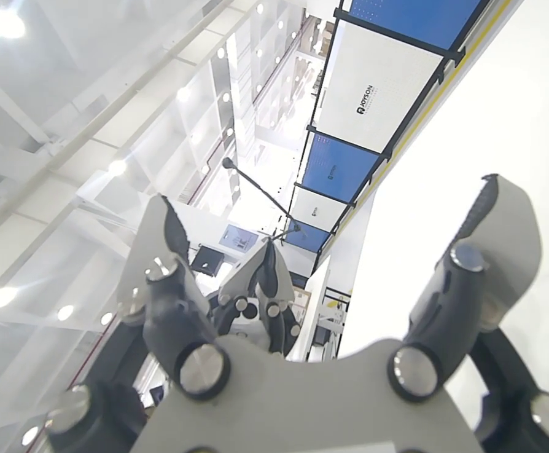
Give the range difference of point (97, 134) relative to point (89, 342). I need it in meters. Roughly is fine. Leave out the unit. -1.2
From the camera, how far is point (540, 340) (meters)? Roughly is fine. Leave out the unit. 0.2
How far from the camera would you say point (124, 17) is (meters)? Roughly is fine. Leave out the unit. 3.9
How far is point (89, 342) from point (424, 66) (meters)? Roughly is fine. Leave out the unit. 6.3
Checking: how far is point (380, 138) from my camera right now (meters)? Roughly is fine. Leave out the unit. 2.8
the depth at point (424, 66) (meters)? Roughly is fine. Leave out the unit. 2.0
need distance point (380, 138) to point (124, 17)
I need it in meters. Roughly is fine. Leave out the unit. 4.1
